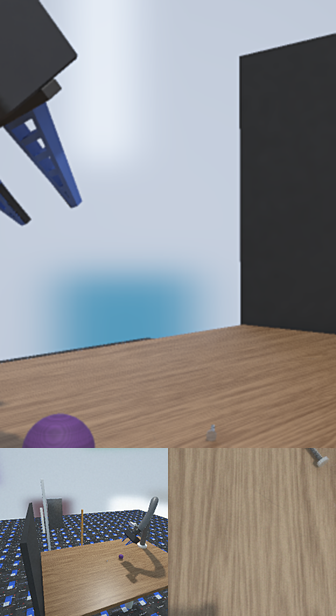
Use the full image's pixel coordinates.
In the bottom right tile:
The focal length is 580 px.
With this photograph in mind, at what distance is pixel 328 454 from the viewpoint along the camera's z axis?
1.094 feet

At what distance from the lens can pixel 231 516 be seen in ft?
1.04

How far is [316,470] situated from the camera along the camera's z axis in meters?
0.33

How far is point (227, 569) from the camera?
12.16 inches

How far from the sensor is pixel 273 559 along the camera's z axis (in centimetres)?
31.2

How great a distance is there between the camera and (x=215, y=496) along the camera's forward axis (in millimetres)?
322

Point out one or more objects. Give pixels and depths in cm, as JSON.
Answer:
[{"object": "bolt", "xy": [314, 451], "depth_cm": 32.8}]
